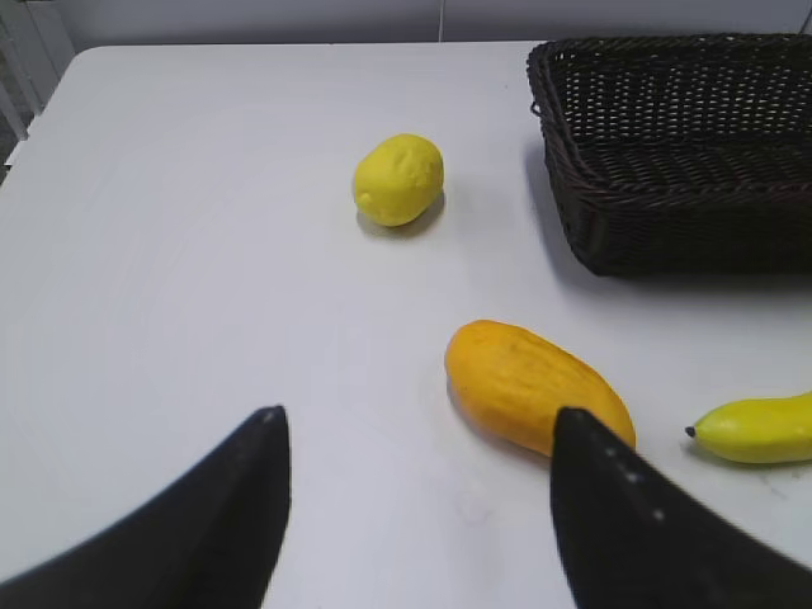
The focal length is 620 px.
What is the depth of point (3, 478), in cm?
34.6
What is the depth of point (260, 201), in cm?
50.0
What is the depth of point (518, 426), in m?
0.335
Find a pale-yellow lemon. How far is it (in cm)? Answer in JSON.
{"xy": [397, 178], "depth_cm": 44.0}
